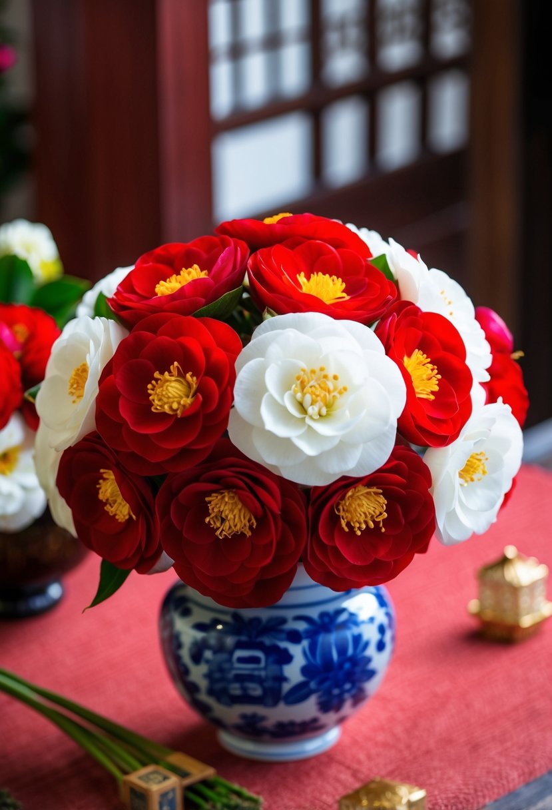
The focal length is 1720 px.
Compute the norm of the vector from the white camellia flower at (315,398) to the blue and white porcelain vase at (278,664). Answer: 0.190 m.
Compute the norm of the vector from the surface at (301,551) to the gold trinket box at (511,597). Answer: 0.320 m.
Compute the norm of the vector from the surface at (153,586) to the surface at (371,312). Answer: 0.430 m.
Which has the larger depth value, the gold trinket box at (511,597) or the white camellia flower at (315,398)? Answer: The gold trinket box.
From this vantage point, how far off is the blue and white porcelain vase at (278,664)? Answer: 1.012 m.
The surface at (153,586) nearer to the lens than the surface at (222,589)? (yes/no) Answer: No.
Camera-to-surface at (371,312) range? Answer: 0.943 m.
